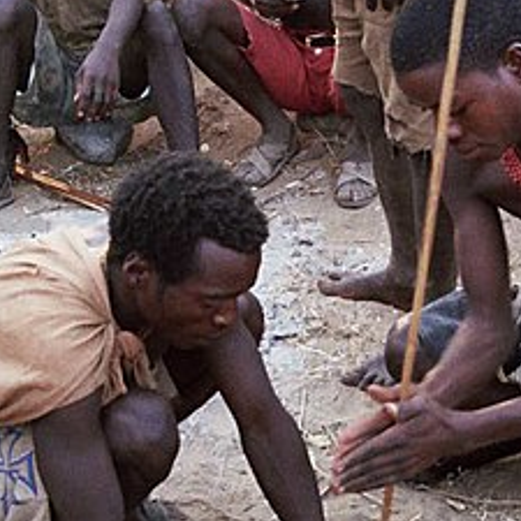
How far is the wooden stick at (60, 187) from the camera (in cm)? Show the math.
Endpoints: (15, 167), (106, 211)
Real span ~ 31.1 cm
Apparent span = sqrt((106 - 15)**2 + (211 - 167)**2) = 101 px
Focal length ~ 1530 px
Depth = focal length * real span / apparent span = 1530 * 31.1 / 101 = 471.1 cm
